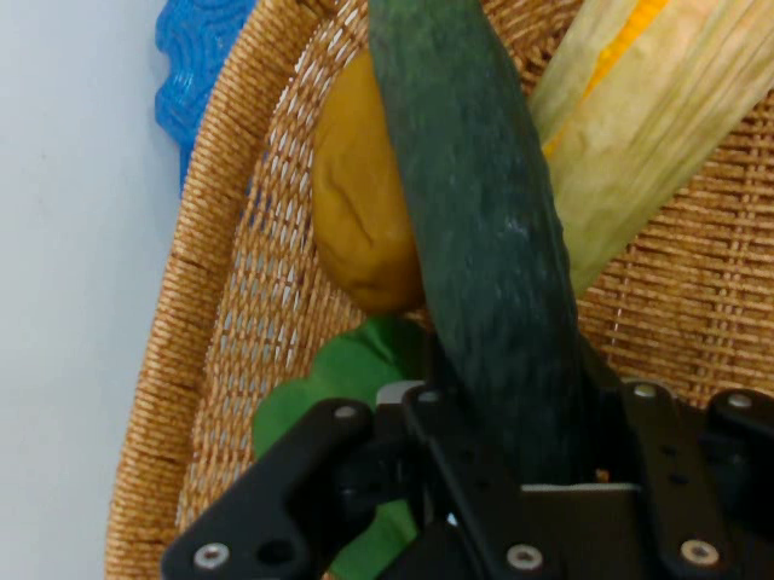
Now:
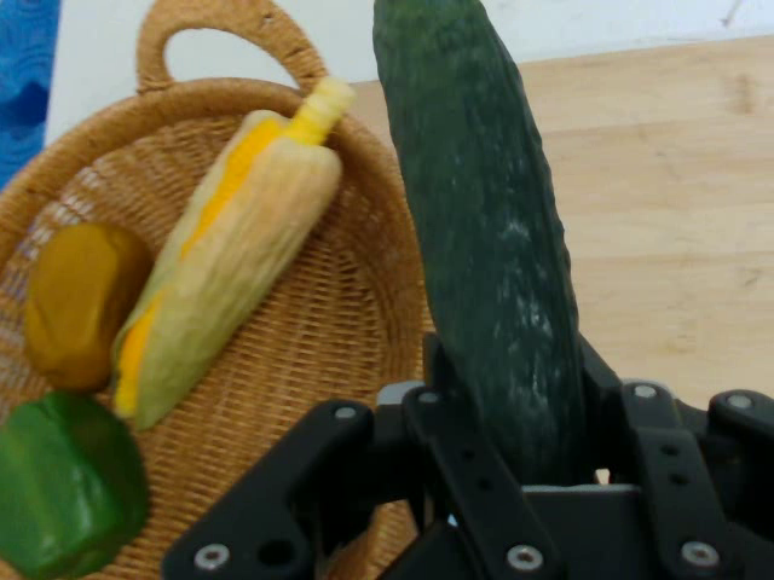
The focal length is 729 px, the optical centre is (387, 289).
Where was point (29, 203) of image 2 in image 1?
[297, 22]
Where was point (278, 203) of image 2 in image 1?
out of view
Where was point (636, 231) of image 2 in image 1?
out of view
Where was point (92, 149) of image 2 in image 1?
out of view
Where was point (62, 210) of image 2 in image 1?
[338, 35]
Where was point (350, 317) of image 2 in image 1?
out of view
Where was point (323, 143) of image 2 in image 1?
out of view
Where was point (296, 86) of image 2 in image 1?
out of view
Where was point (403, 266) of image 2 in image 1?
out of view
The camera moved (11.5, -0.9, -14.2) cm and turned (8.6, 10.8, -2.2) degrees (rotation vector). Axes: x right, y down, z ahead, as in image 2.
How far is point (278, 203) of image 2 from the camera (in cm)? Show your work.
Same point in image 1: out of view, so can't triangulate
Depth by eye ≈ 32.8 cm
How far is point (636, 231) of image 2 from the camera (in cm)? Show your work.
Same point in image 1: out of view, so can't triangulate
Depth by eye ≈ 35.9 cm
